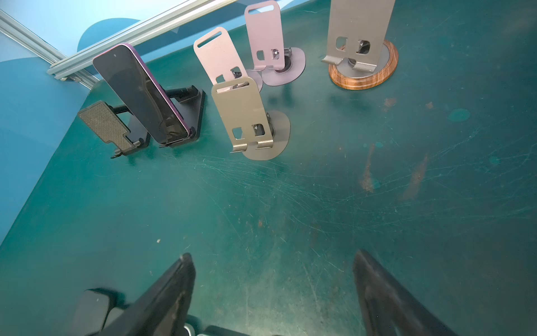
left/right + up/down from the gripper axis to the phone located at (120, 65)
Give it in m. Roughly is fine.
left 0.21 m, then up 0.07 m
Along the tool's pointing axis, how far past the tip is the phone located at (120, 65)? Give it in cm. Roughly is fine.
23 cm
